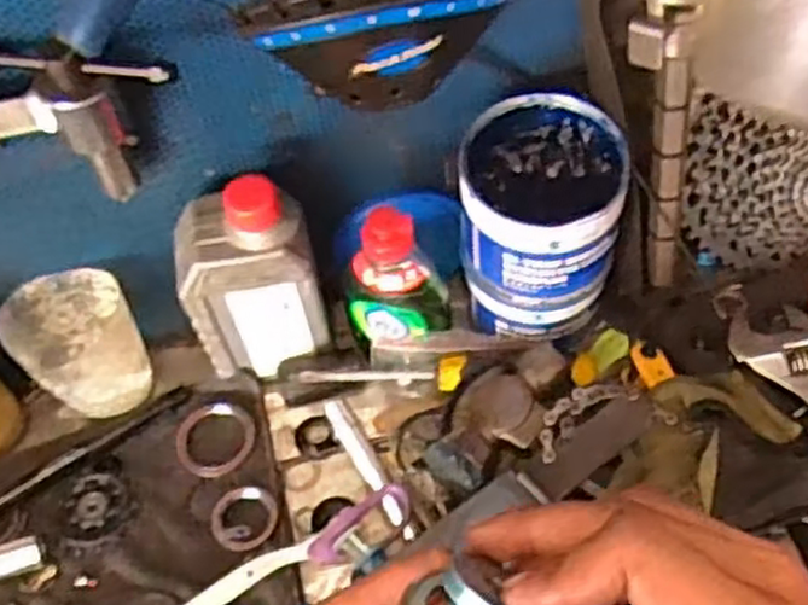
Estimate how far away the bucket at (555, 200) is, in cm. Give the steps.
Endpoints: (543, 92), (545, 337)
Physical size: about 16.1 cm
Apparent size = sqrt((545 - 543)^2 + (337 - 92)^2) = 245 px
Focal length: about 900 px
Depth = focal length * physical size / apparent size = 900 * 16.1 / 245 = 59.1 cm
